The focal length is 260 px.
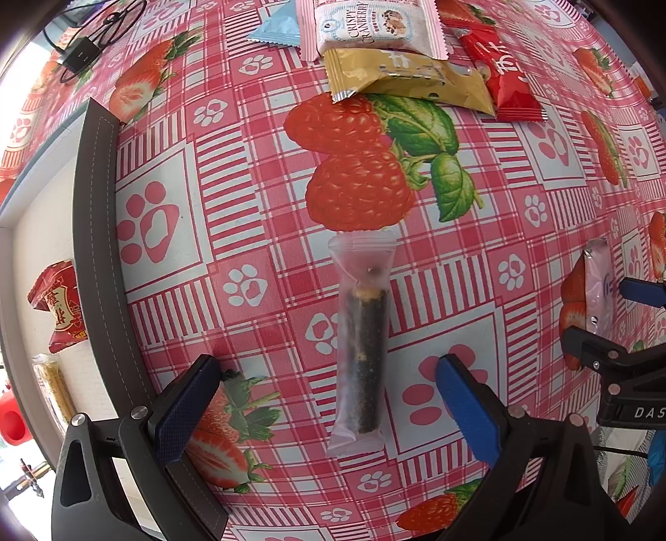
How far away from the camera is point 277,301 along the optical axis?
13.3 centimetres

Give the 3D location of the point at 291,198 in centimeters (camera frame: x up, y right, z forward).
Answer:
(4.5, -1.9, 13.0)

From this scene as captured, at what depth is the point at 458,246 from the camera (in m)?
0.13

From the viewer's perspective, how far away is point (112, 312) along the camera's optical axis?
0.12m

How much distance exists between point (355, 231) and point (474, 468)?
0.20 m

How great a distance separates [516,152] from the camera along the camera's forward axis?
128 millimetres

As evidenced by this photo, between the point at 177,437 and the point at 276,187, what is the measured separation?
12.6 cm

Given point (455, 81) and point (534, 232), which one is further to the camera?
point (534, 232)

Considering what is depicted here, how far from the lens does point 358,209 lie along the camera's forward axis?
131mm

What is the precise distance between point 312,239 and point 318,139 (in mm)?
59

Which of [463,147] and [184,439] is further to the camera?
[463,147]

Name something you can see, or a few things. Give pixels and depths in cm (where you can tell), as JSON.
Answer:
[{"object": "clear-wrapped dark roll snack", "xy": [361, 345]}, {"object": "dark-rimmed tray", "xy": [94, 232]}, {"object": "red packet", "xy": [505, 79]}, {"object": "tablecloth", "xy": [233, 199], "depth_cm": 13.1}, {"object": "small adapter", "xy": [81, 54]}, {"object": "yellowish packet", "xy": [54, 387]}]

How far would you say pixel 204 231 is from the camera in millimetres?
132

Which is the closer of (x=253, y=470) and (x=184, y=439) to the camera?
(x=184, y=439)

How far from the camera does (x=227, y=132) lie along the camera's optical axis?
0.422 ft

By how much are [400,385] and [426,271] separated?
6.6 centimetres

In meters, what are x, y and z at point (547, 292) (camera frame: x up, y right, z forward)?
(-0.007, 0.156, 0.132)

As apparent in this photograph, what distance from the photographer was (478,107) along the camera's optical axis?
119mm
